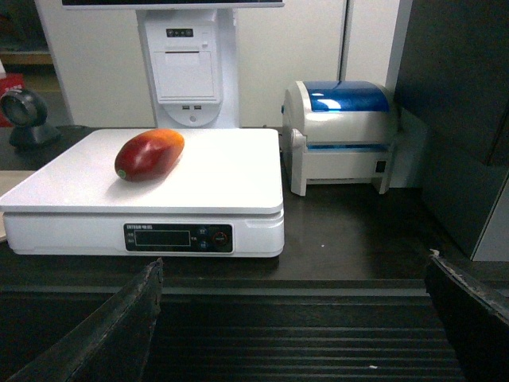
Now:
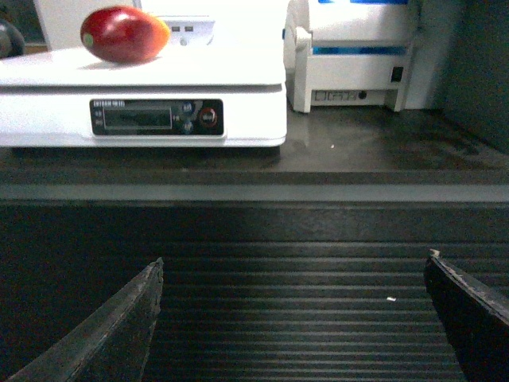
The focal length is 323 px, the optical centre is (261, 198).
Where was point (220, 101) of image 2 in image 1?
[230, 226]
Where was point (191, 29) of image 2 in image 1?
[199, 107]
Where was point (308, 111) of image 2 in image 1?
[303, 194]
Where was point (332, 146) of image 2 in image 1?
[323, 244]
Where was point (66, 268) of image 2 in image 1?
hidden
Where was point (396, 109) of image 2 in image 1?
[381, 192]
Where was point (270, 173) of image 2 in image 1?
[270, 280]
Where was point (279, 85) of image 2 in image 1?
[278, 212]
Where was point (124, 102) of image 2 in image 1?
[152, 226]
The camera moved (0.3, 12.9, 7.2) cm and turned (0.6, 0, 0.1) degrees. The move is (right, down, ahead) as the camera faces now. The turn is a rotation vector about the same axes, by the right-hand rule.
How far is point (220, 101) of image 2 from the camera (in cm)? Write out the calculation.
Match in image 1: (230, 226)
Lens distortion: small
Without the rotation = (230, 226) rotated by (-0.6, 0, -0.1) degrees = (230, 229)
Parallax in y = 229 - 101 = 128 px
Pixels from centre = 229 - 198 = 31 px
Depth = (focal length · move down - pixels from centre · move ahead) / parallax = (323 · 12.9 - 31 · 7.2) / 128 = (4166.7 - 223.2) / 128 = 3943.5 / 128 = 30.8 cm
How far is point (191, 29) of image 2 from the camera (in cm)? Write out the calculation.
Match in image 1: (199, 107)
Lens distortion: small
Without the rotation = (199, 107) rotated by (-0.6, 0, -0.1) degrees = (199, 111)
Parallax in y = 111 - 29 = 82 px
Pixels from centre = 111 - 198 = -87 px
Depth = (focal length · move down - pixels from centre · move ahead) / parallax = (323 · 12.9 - (-87) · 7.2) / 82 = (4166.7 - (-626.4)) / 82 = 4793.1 / 82 = 58.5 cm
